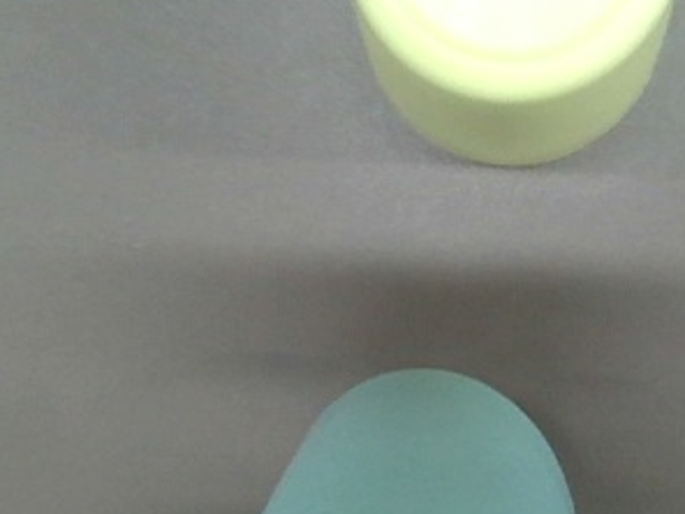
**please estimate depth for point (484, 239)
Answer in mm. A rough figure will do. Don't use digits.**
Two hundred thirty millimetres.

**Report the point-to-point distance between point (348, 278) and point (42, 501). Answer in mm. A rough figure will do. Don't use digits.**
One hundred eight millimetres.

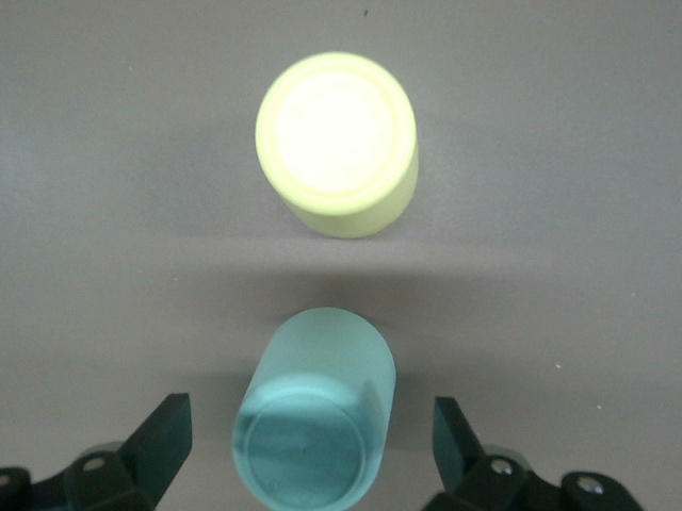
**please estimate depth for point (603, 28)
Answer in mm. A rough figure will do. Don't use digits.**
Two hundred ten millimetres.

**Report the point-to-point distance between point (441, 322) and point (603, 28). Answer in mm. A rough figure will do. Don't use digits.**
One hundred seventy-three millimetres.

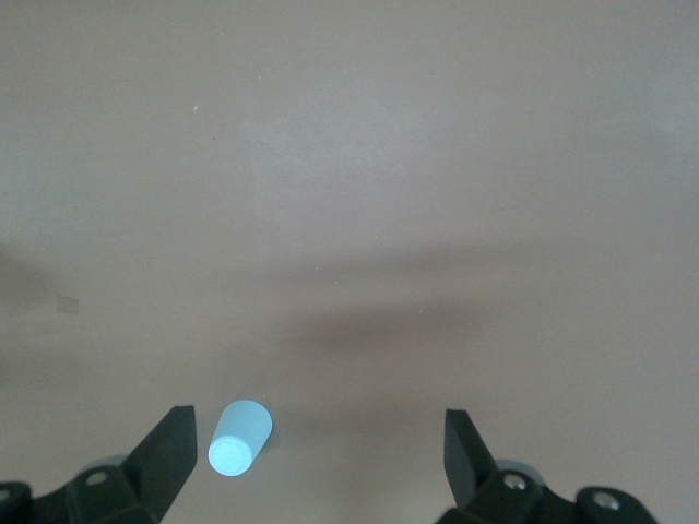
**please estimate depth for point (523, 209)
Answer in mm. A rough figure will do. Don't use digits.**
Five hundred sixty-one millimetres.

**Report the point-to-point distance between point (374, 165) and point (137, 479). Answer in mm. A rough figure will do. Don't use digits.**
Four hundred eighty-seven millimetres.

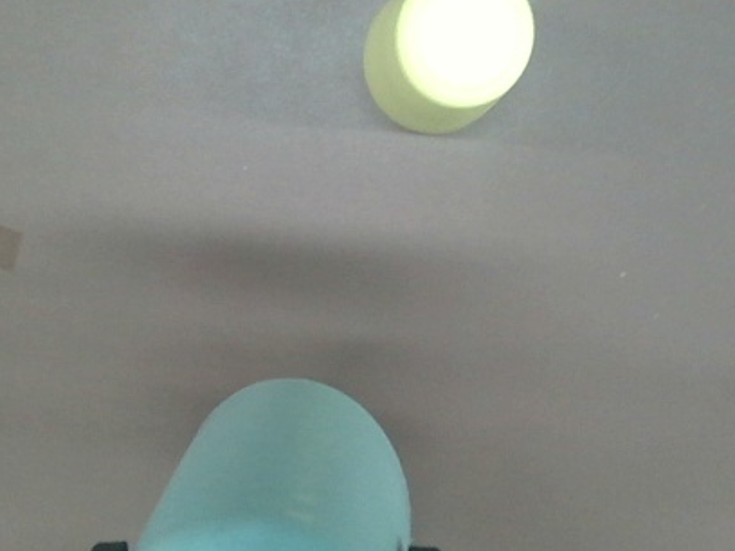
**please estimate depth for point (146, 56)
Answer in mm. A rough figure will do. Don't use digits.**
Three hundred sixty-five millimetres.

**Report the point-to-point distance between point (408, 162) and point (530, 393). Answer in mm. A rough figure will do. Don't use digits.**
One hundred fifty-one millimetres.

